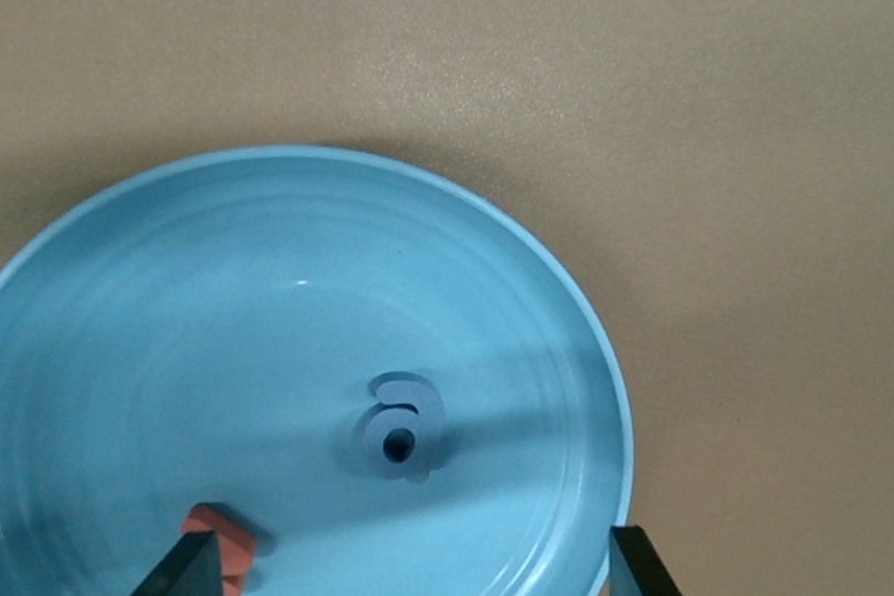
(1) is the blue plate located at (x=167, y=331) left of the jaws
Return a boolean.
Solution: true
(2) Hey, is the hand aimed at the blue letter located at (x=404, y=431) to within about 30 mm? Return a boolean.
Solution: true
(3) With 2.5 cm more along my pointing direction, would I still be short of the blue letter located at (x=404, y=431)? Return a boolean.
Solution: true
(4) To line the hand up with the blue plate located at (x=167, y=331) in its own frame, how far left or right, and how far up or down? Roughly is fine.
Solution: 8 cm to the left; 5 cm up
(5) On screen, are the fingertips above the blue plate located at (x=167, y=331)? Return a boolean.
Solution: false
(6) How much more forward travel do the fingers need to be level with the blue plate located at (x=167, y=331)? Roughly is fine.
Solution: 4 cm
